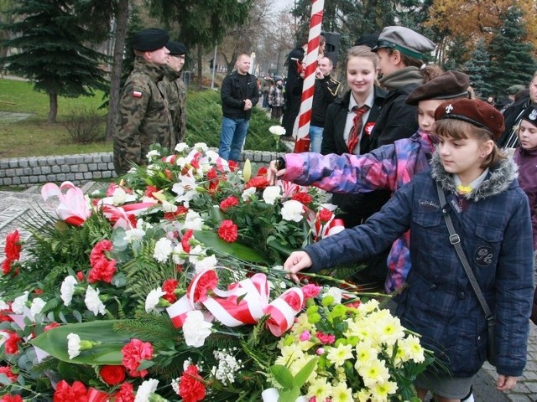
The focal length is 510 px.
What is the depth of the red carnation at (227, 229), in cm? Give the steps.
Edge pixels: (227, 219), (227, 242)
Actual size ≈ 8.8 cm
Size in the image = 242 - 219 = 23 px
Depth = focal length × actual size / size in the image = 510 × 8.8 / 23 = 195.1 cm
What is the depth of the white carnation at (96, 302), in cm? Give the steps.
Edge pixels: (89, 285), (101, 314)
Actual size ≈ 10.3 cm
Size in the image = √((101 - 89)² + (314 - 285)²) = 31 px
Depth = focal length × actual size / size in the image = 510 × 10.3 / 31 = 169.5 cm
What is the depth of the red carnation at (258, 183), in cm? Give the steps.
Edge pixels: (245, 184), (269, 184)
Actual size ≈ 10.5 cm
Size in the image = 269 - 245 = 24 px
Depth = focal length × actual size / size in the image = 510 × 10.5 / 24 = 223.1 cm
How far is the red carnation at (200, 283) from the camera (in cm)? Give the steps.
Edge pixels: (188, 298), (216, 272)
Actual size ≈ 11.9 cm
Size in the image = √((216 - 188)² + (298 - 272)²) = 38 px
Depth = focal length × actual size / size in the image = 510 × 11.9 / 38 = 159.7 cm
